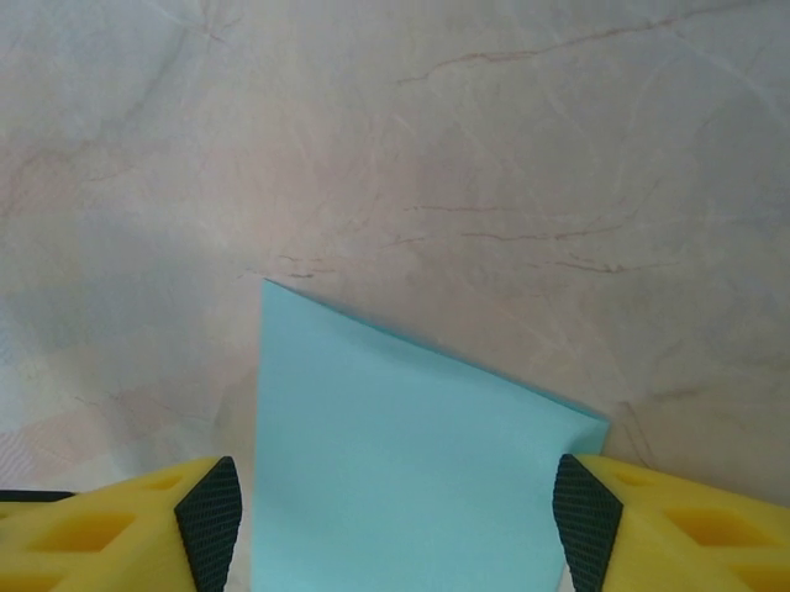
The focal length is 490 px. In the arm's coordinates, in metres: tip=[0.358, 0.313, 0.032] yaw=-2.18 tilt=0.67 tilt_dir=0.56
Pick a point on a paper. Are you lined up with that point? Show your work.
Paper: at (395, 469)
Spot straight below the gripper: (449, 438)
Gap right in the image ≈ -0.016 m
Gap up in the image ≈ -0.014 m
Image right, in the arm's axes = (cos(yaw), sin(yaw)) = (cos(-2.18), sin(-2.18)) = (-0.572, -0.820)
Image up, in the arm's axes = (-sin(yaw), cos(yaw)) = (0.820, -0.572)
Move = gap right · image right + gap up · image up = -0.016 · (-0.572, -0.820) + (-0.014) · (0.820, -0.572) = (-0.002, 0.021) m
Goal = tip + move = (0.358, 0.313) + (-0.002, 0.021) = (0.356, 0.334) m
Distance to move = √((-0.002)² + 0.021²) = 0.021 m
Lined up (within 0.02 m)? 0.021 ≥ 0.02, so no
